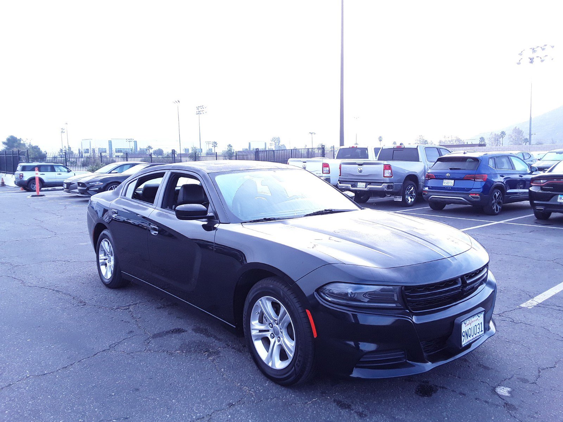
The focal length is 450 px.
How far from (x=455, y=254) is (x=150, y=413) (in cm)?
232

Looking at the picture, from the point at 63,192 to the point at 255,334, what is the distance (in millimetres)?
21505

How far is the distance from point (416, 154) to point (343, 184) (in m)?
2.60

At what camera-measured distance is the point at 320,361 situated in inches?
112

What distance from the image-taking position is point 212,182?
160 inches

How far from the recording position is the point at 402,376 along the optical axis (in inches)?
108

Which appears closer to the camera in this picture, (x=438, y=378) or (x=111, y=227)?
(x=438, y=378)

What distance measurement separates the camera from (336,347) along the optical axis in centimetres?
276

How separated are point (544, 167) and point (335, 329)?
20281 mm

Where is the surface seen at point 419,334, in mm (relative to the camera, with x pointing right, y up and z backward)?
(850, -764, -2746)

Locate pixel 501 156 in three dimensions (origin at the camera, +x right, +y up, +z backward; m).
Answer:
(6.03, 1.50, -12.21)

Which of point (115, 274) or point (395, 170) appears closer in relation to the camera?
point (115, 274)

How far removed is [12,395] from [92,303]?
1.94 m

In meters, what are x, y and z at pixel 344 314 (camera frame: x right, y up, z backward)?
(0.39, -0.63, -2.72)

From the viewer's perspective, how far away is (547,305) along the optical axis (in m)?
4.77

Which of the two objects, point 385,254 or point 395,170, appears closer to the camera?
point 385,254

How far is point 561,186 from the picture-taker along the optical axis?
9555mm

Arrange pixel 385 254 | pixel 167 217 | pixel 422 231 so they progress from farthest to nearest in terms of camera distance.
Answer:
1. pixel 167 217
2. pixel 422 231
3. pixel 385 254

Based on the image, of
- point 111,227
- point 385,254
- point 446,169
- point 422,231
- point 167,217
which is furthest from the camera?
point 446,169

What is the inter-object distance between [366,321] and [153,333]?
226 centimetres

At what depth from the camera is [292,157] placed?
30.5 m

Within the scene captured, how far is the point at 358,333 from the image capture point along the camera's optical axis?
271 centimetres

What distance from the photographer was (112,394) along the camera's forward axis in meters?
3.09
